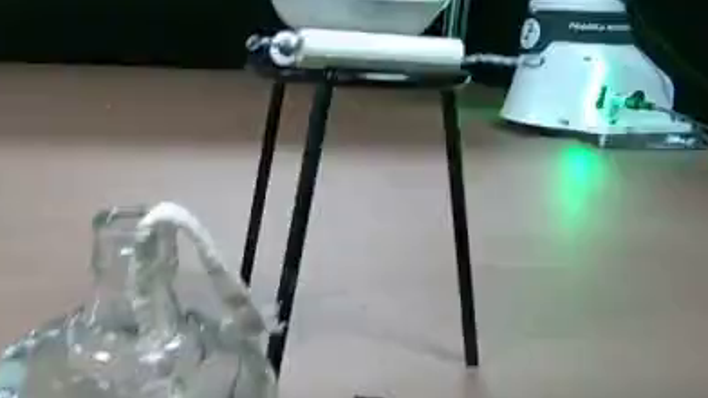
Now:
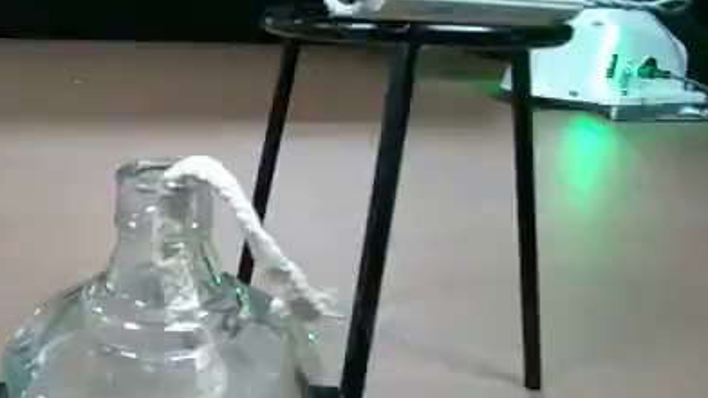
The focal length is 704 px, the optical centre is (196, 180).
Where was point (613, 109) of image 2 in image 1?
[601, 137]
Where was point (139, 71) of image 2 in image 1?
[165, 96]
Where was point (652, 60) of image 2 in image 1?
[640, 93]
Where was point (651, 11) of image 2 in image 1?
[638, 47]
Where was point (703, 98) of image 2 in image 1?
[688, 128]
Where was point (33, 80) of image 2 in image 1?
[67, 103]
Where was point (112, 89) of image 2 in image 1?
[140, 112]
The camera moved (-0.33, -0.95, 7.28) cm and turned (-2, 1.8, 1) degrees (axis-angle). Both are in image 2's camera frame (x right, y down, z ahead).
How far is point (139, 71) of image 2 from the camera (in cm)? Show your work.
In image 1: (165, 96)
Lens distortion: small
Without the rotation = (165, 96) rotated by (2, -1.8, -1) degrees = (141, 72)
Shift in x = 141 - 139 = 2 px, too small to triangulate
Estimated depth ≈ 97.5 cm
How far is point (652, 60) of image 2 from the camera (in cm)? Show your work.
In image 1: (640, 93)
Lens distortion: small
Without the rotation = (640, 93) rotated by (2, -1.8, -1) degrees = (610, 62)
Shift in x = 610 - 652 = -42 px
Pixels from centre = 610 - 196 = 414 px
Depth = (focal length * move right - pixels from centre * move ahead) / shift = (704 * (-0.33) - 414 * 7.28) / (-42) = (-232.32 - 3013.92) / (-42) = -3246.24 / (-42) = 77.3 cm
